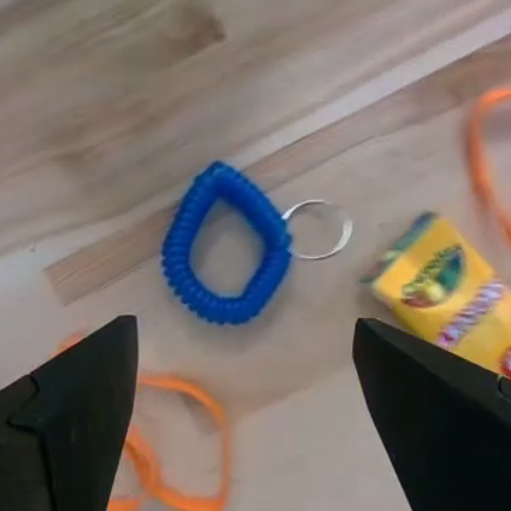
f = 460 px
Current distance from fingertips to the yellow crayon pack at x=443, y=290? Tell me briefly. The yellow crayon pack at x=443, y=290 sits 9.4 centimetres from the gripper's fingertips.
